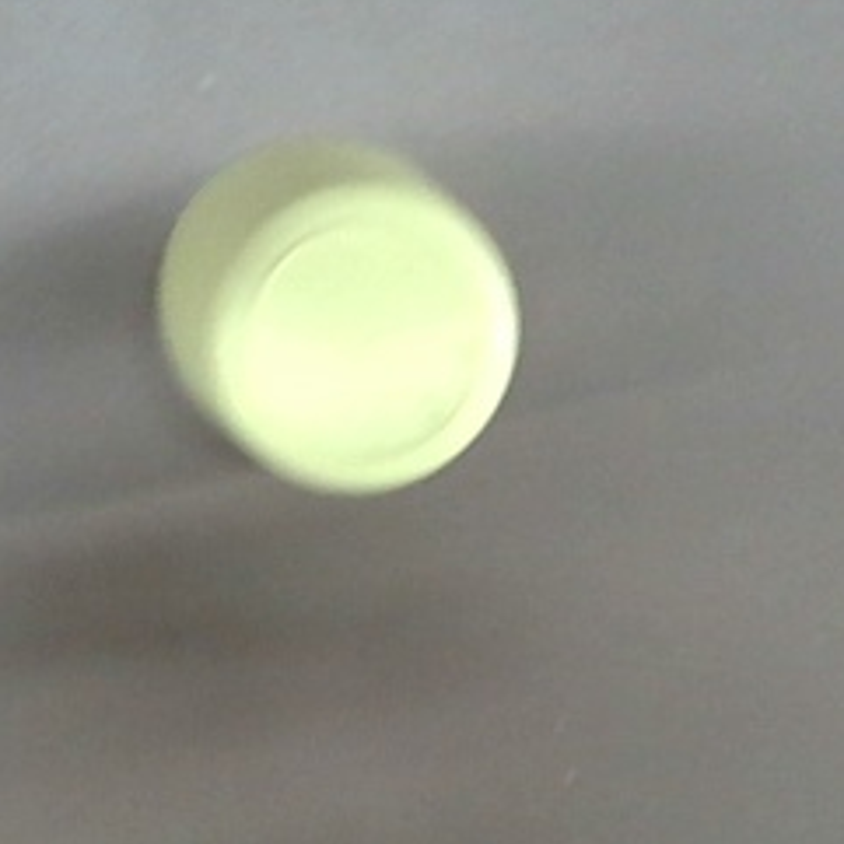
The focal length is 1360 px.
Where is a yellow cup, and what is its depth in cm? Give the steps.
Position in the image: (337, 323)
Edge pixels: (223, 429), (451, 202)
Apparent span = sqrt((451 - 223)**2 + (429 - 202)**2) = 322 px
Actual span ~ 5.9 cm
Distance = focal length * actual span / apparent span = 1360 * 5.9 / 322 = 24.9 cm
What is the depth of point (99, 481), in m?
0.334
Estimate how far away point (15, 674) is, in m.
0.343
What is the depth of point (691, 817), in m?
0.365
